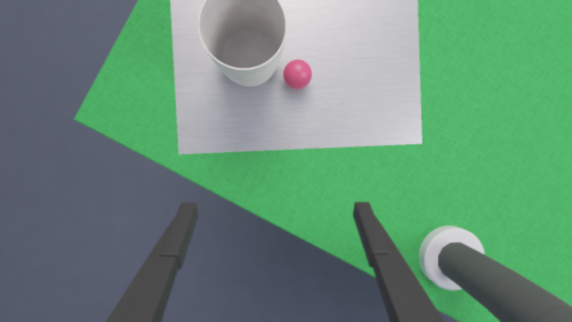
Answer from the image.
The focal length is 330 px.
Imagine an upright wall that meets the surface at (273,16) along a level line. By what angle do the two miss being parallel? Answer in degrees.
Around 2 deg
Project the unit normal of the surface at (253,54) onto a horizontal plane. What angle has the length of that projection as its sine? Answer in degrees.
Around 0 deg
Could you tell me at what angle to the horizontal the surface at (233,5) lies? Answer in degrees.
Around 88 deg
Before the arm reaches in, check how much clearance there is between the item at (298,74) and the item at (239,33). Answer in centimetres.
Around 1.0 centimetres
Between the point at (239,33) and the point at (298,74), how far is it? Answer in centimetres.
Around 10.9 centimetres
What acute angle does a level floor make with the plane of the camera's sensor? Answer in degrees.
Around 4 deg
